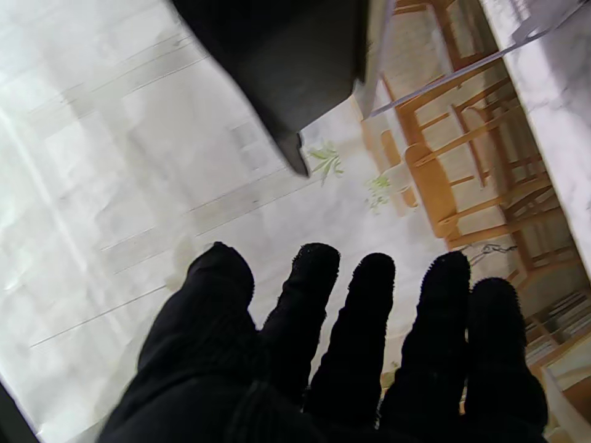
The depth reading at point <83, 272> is 65.6 cm.
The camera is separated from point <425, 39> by 56.7 cm.
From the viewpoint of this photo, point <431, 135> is 58.4 cm away.
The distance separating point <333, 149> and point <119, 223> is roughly 41.0 cm.
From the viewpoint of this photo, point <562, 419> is 66.0 cm away.
